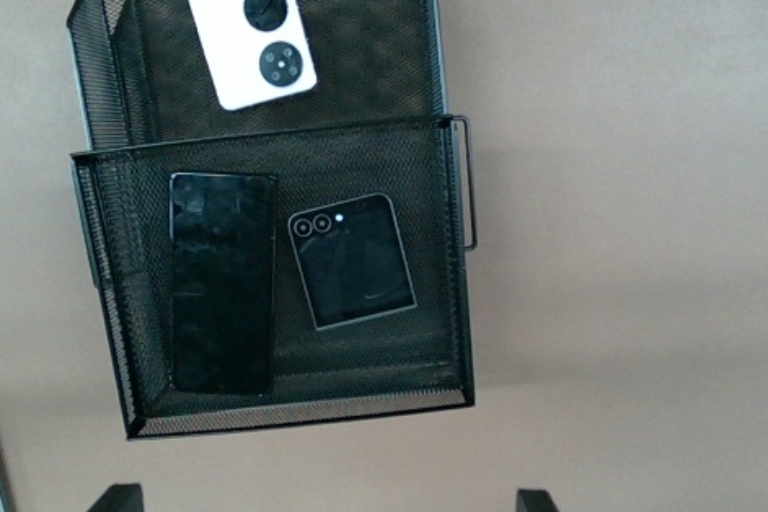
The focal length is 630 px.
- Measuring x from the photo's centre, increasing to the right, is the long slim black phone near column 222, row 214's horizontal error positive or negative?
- negative
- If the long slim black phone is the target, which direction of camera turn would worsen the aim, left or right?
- right
